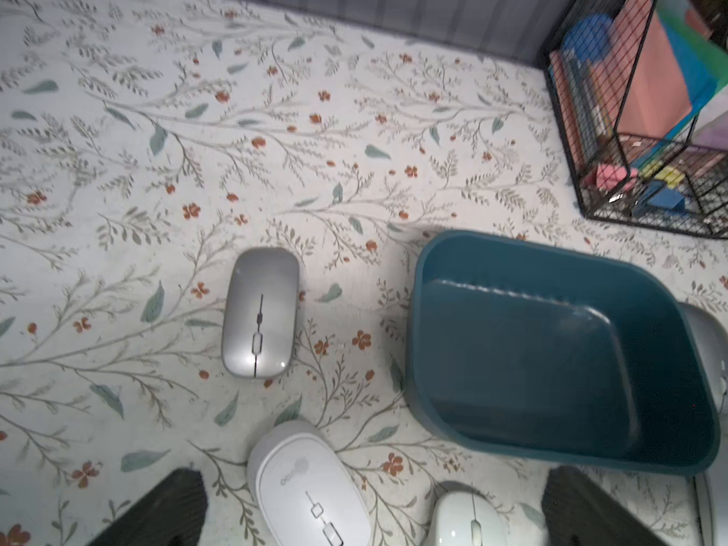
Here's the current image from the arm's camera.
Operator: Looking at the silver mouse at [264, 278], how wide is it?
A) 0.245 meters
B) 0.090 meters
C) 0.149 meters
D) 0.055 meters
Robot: D
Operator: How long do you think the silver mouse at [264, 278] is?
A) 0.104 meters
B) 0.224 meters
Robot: A
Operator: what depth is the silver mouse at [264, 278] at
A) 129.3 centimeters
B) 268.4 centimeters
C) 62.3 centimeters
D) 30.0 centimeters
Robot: D
